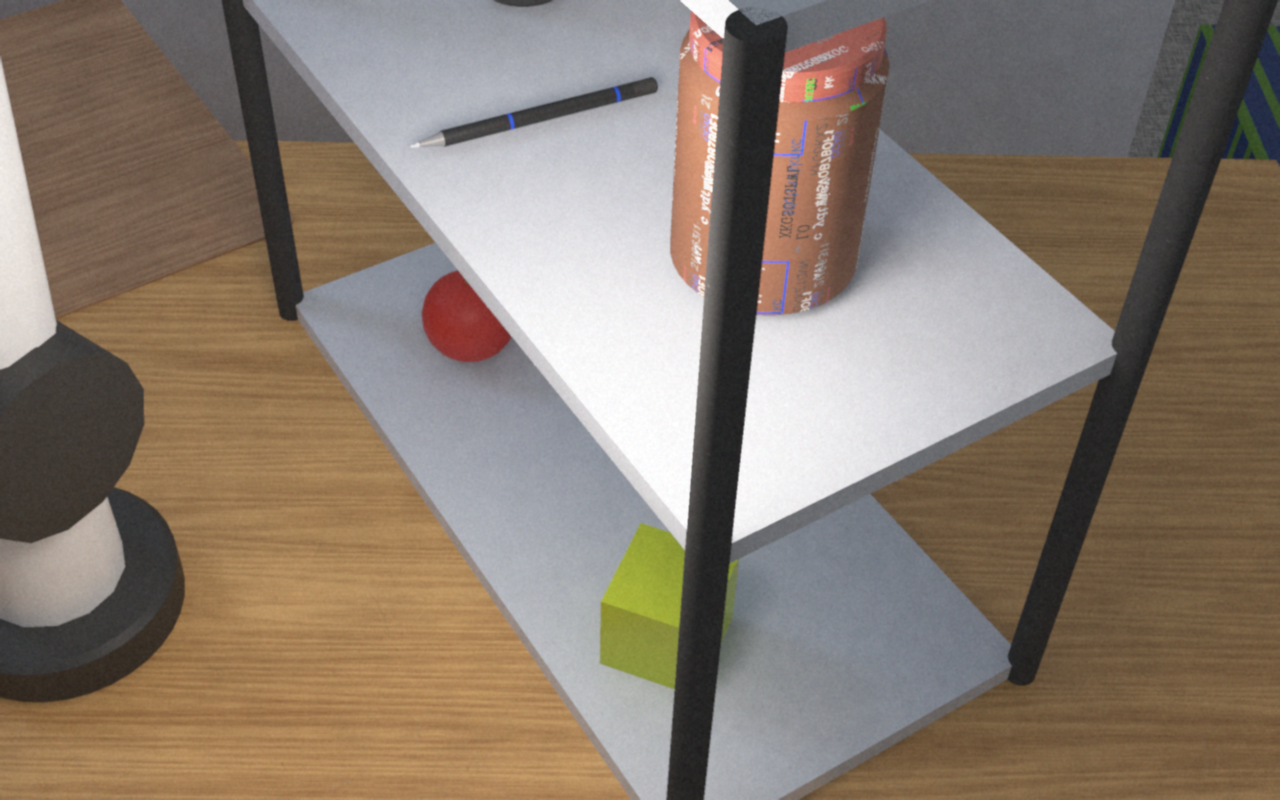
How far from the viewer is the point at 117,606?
0.92 meters

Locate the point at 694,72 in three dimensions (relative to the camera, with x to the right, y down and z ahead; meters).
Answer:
(0.023, -0.137, 0.687)

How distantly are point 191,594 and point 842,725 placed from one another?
386 mm

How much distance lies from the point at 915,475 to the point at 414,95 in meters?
0.40

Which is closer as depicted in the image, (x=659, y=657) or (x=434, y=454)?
(x=659, y=657)

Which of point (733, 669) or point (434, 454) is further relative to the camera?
point (434, 454)

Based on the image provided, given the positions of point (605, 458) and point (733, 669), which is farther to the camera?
point (605, 458)

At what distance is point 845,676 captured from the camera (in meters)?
0.92

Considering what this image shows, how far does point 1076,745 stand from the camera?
0.91m

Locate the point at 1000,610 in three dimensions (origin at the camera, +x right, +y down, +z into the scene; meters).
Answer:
(0.214, 0.125, 0.973)

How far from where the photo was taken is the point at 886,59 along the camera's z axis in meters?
0.70

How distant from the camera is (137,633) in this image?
0.91 m

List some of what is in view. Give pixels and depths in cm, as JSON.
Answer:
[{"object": "pen", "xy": [540, 113], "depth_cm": 84.7}]

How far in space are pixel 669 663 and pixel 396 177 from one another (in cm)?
30.0

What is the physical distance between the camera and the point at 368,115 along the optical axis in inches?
33.61

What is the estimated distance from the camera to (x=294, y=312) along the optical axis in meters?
1.12

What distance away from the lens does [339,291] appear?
1.13 m

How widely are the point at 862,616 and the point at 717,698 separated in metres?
0.10
